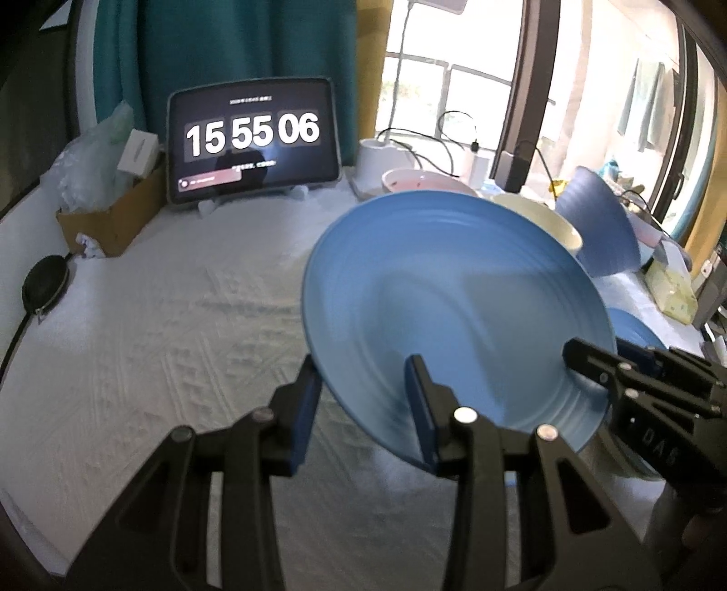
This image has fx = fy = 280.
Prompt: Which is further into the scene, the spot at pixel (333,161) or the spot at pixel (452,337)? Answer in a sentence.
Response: As for the spot at pixel (333,161) and the spot at pixel (452,337), the farther away is the spot at pixel (333,161).

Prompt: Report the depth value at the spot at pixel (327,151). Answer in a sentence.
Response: In this image, the depth of the spot at pixel (327,151) is roughly 0.360 meters.

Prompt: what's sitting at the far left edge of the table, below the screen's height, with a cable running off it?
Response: It's a small black rounded object with a black cord or handle trailing down to the left edge.

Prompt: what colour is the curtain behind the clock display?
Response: The curtain behind it is teal.

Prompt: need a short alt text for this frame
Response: Black gripper jaws at a blue dish on a white-covered table, with more dishware and a digital clock display behind.

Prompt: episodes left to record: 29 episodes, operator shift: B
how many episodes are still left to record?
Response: 29 episodes

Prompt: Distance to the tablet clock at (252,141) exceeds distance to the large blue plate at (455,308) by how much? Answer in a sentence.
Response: The range offset of the tablet clock at (252,141) beyond the large blue plate at (455,308) is 0.159 meters.

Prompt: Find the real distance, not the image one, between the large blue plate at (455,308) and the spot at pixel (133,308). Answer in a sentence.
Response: The actual distance between the large blue plate at (455,308) and the spot at pixel (133,308) is close to 0.266 meters.

